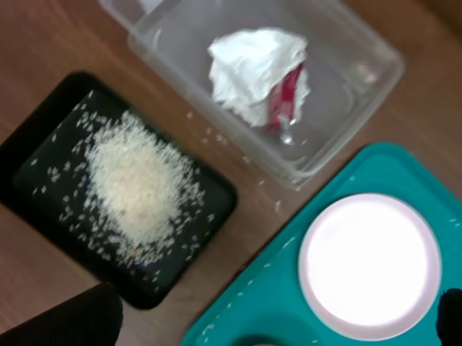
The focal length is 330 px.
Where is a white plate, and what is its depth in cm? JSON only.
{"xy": [369, 259], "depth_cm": 44.8}
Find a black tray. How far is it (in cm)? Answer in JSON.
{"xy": [42, 141], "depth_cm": 43.3}
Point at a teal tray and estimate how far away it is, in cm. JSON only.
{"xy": [261, 314], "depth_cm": 43.2}
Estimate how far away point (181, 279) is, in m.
0.430
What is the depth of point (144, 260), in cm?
42.6
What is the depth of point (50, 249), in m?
0.422
